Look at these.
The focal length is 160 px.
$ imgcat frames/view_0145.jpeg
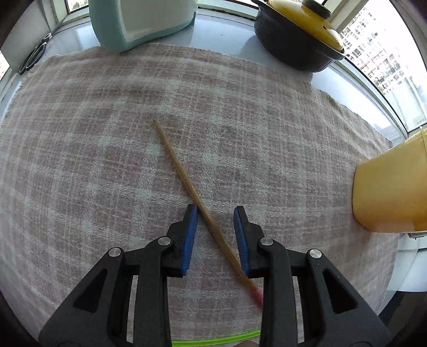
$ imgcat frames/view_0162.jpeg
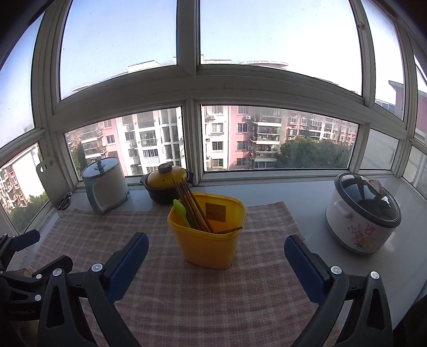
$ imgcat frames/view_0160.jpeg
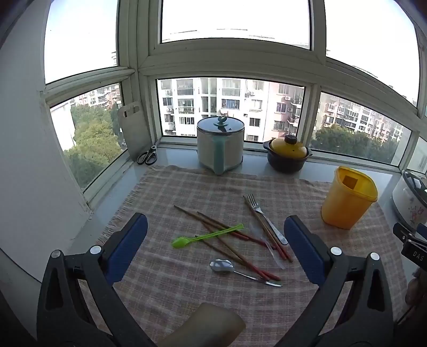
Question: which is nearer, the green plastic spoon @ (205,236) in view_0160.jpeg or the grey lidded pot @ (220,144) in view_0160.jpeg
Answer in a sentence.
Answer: When the green plastic spoon @ (205,236) in view_0160.jpeg and the grey lidded pot @ (220,144) in view_0160.jpeg are compared by distance to the camera, the closer is the green plastic spoon.

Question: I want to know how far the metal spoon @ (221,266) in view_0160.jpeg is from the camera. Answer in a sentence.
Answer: In camera coordinates, the metal spoon @ (221,266) in view_0160.jpeg has a depth of 12.1 inches.

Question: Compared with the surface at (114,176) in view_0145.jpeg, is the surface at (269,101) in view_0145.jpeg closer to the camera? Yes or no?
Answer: No

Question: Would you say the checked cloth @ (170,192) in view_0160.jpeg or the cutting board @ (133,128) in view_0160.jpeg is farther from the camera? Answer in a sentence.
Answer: Between the checked cloth @ (170,192) in view_0160.jpeg and the cutting board @ (133,128) in view_0160.jpeg, the more distant from the lens is the cutting board.

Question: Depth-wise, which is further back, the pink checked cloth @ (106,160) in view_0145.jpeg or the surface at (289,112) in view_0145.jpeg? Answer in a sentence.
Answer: Between the pink checked cloth @ (106,160) in view_0145.jpeg and the surface at (289,112) in view_0145.jpeg, the more distant from the lens is the surface at (289,112) in view_0145.jpeg.

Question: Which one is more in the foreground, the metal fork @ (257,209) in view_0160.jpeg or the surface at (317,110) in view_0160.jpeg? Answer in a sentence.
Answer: Between the metal fork @ (257,209) in view_0160.jpeg and the surface at (317,110) in view_0160.jpeg, the one more in the foreground is the metal fork @ (257,209) in view_0160.jpeg.

